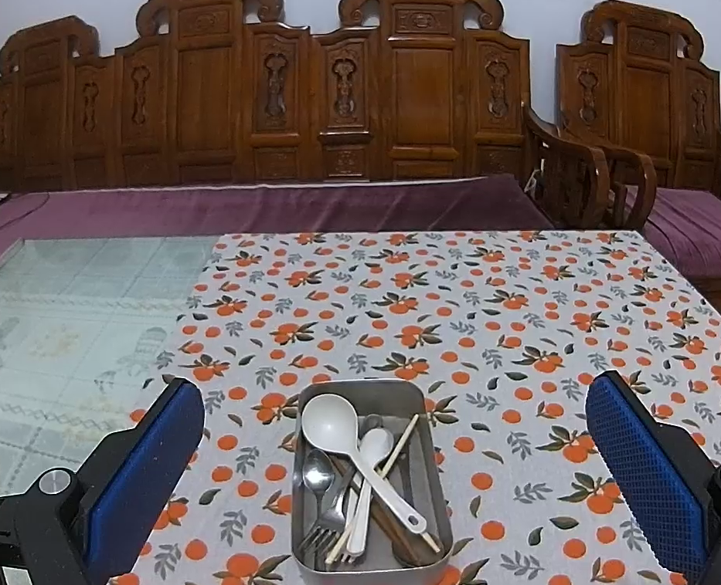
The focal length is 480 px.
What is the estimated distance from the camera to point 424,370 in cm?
56.5

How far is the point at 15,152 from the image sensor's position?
57.16 inches

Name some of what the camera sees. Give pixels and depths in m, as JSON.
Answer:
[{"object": "orange-print tablecloth", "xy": [552, 336], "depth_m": 0.603}]

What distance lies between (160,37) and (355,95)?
2.324 ft

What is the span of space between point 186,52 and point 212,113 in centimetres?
23.6

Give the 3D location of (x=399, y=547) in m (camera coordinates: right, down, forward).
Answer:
(0.028, 0.211, 0.351)

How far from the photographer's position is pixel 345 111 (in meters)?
1.40

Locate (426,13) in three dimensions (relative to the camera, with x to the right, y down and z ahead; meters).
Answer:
(0.197, -0.865, 1.286)

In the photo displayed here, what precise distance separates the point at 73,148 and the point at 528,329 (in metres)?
1.62

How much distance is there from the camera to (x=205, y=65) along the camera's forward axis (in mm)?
1363

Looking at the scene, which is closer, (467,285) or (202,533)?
(202,533)

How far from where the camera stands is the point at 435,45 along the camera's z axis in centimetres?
132.7

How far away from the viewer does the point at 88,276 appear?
2.506ft

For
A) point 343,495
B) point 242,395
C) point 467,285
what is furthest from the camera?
point 467,285

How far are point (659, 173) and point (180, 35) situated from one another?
1725mm

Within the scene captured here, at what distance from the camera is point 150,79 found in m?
1.38

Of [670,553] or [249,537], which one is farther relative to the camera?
[249,537]

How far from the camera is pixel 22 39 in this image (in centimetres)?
130.2
